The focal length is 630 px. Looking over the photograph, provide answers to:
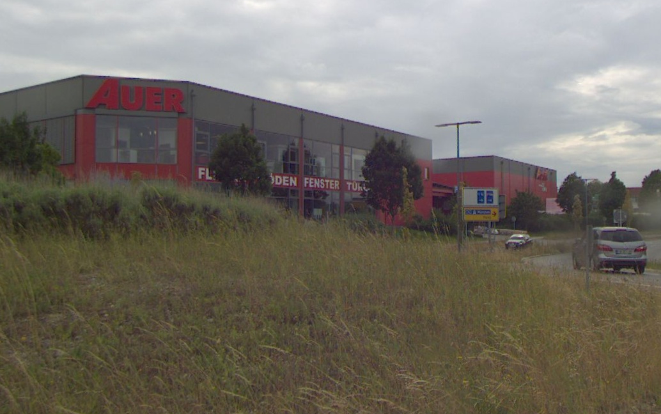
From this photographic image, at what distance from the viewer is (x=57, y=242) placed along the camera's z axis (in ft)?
23.8

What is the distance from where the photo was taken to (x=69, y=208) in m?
8.81

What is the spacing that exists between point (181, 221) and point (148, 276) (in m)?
2.99

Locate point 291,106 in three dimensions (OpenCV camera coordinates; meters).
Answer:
(-3.57, -8.91, 58.06)

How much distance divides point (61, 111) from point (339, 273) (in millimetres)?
44889

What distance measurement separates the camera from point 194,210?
10287 millimetres

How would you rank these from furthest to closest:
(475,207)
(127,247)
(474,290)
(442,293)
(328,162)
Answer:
(328,162) → (475,207) → (474,290) → (127,247) → (442,293)

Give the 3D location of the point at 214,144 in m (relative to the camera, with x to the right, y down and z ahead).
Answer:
(-7.86, -4.11, 43.28)

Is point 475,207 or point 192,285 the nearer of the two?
point 192,285

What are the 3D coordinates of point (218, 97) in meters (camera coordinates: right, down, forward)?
(-8.83, -8.39, 50.57)

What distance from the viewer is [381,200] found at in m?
70.9

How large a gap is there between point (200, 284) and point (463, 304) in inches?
120

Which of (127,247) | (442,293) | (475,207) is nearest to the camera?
(442,293)

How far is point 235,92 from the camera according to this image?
52.2 metres

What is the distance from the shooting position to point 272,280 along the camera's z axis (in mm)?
6720

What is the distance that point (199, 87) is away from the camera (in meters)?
49.2

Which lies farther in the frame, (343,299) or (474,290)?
(474,290)

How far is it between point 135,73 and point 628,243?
37.3 m

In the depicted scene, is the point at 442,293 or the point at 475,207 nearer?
the point at 442,293

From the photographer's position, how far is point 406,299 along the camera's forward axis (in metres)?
7.20

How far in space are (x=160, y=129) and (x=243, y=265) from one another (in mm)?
44389

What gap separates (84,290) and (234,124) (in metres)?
39.1

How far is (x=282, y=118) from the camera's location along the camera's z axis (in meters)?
57.1
